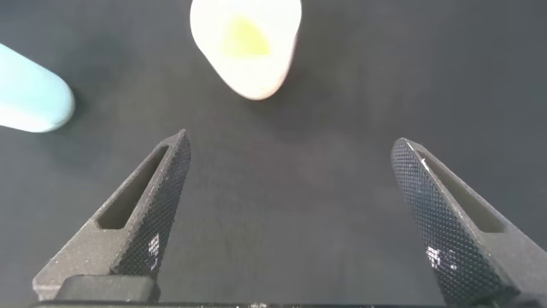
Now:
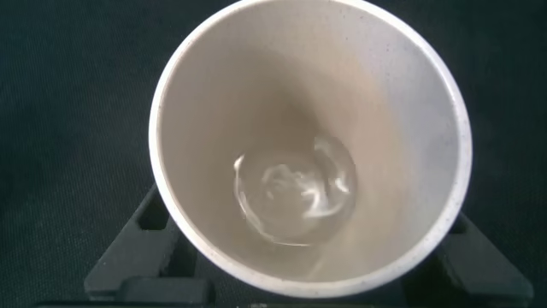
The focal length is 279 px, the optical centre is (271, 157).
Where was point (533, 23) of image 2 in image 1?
out of view
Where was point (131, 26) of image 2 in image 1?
out of view
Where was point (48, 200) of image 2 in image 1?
[125, 89]
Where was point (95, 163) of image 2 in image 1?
[148, 66]
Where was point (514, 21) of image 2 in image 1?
out of view
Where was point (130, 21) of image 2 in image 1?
out of view
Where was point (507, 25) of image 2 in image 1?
out of view
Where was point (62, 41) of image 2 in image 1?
out of view
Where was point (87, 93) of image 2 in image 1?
[134, 25]
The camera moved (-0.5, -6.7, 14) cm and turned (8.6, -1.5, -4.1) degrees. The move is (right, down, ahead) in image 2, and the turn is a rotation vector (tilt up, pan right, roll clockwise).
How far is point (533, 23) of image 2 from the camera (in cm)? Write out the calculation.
In image 1: out of view, so can't triangulate
Estimated depth: about 19.6 cm
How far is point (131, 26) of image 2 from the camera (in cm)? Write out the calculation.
In image 1: out of view, so can't triangulate
Estimated depth: about 22.0 cm
